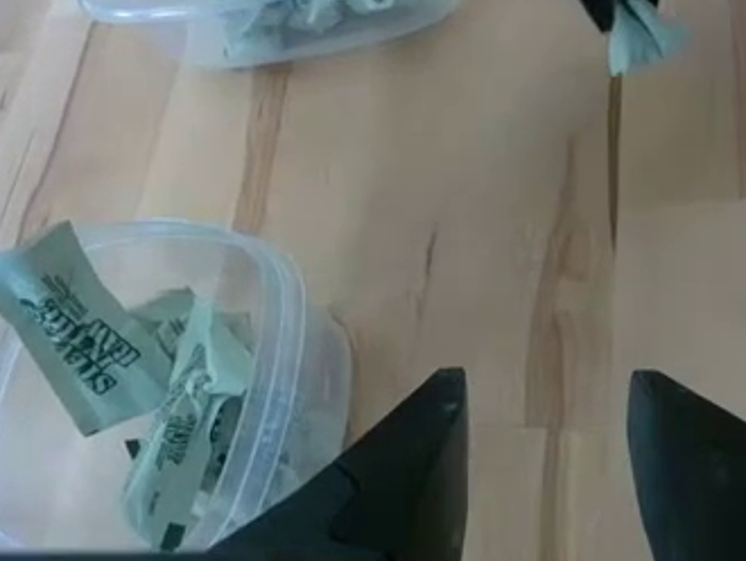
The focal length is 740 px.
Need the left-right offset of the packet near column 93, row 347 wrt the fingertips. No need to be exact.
left 0.11 meters
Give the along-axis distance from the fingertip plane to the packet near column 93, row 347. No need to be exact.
approx. 0.07 meters
